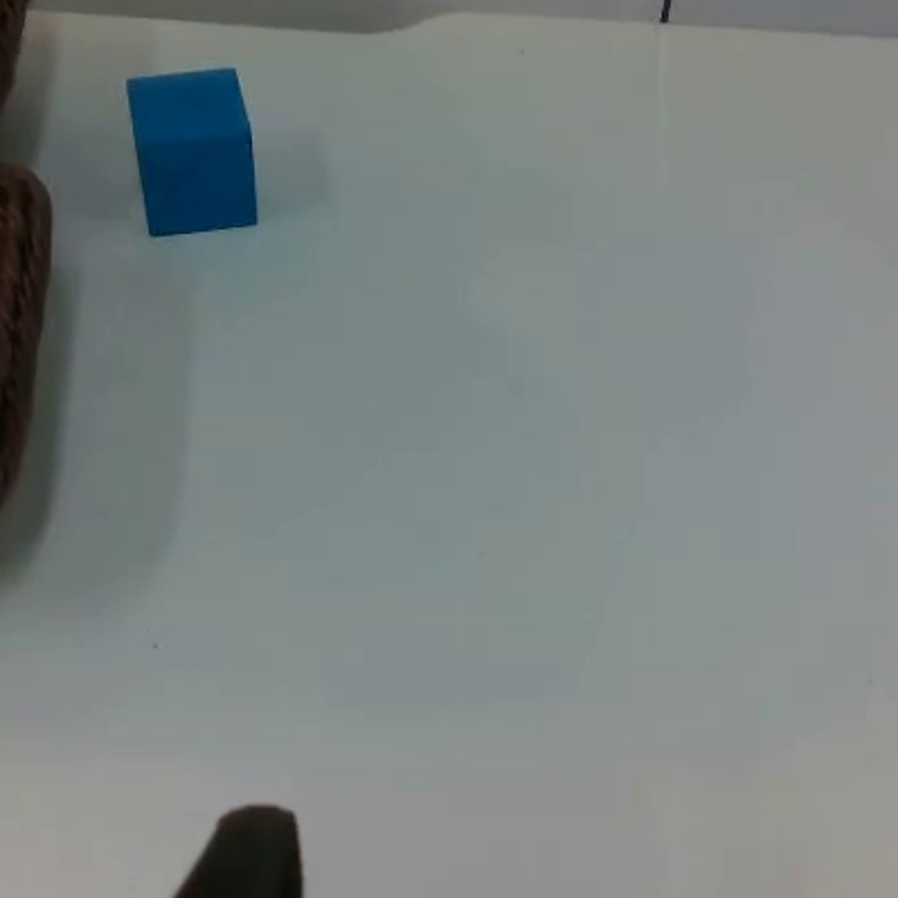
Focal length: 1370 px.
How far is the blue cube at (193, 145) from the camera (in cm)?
58.1
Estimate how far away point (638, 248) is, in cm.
60.9
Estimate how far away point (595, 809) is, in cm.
42.9
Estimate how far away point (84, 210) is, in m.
0.62
